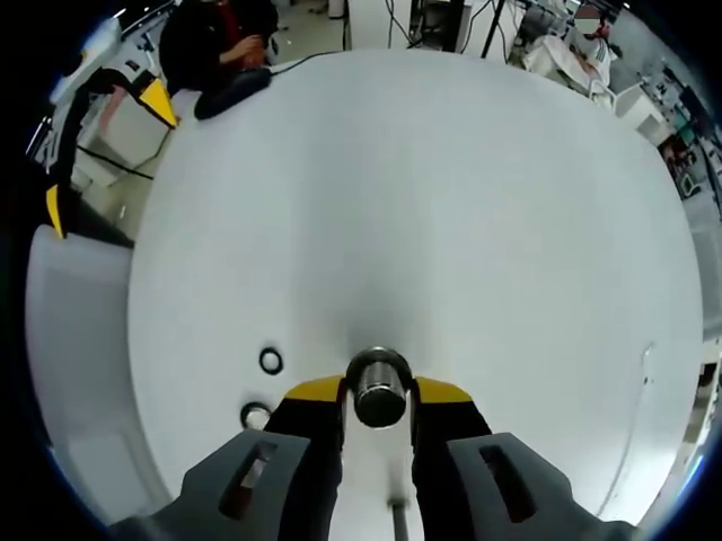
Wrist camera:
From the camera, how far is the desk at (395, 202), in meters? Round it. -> 0.16 m
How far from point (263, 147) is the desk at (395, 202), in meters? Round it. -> 0.14 m
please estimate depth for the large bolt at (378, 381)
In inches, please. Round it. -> 3 in
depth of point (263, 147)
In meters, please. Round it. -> 0.18 m
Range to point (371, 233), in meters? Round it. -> 0.16 m
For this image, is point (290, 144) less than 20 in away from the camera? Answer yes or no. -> Yes
